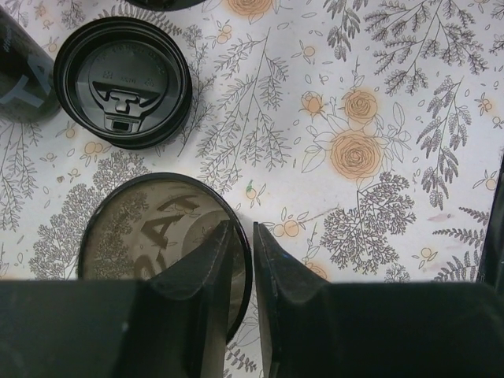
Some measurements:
What's the grasp width for the black sip lid at [123, 84]? Answer in millimetres.
Best guess: 98 mm.
